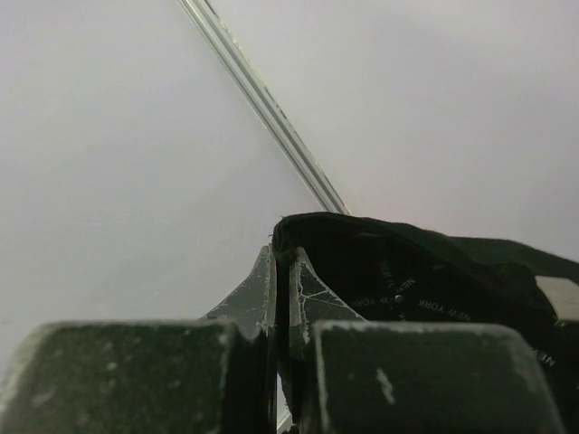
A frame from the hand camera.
camera to the spot at pixel 109,98 distance pls
Use cm. -> Around 57 centimeters.
Give me the direct distance from the spot at pixel 109,98 to the spot at pixel 459,334. Use cm. -> Around 65 centimeters.
Estimate depth: the spot at pixel 220,230. Use cm. -> Around 65 centimeters.
How far is the spot at pixel 538,48 from where the picture was taken? Use cm. -> Around 29 centimeters.
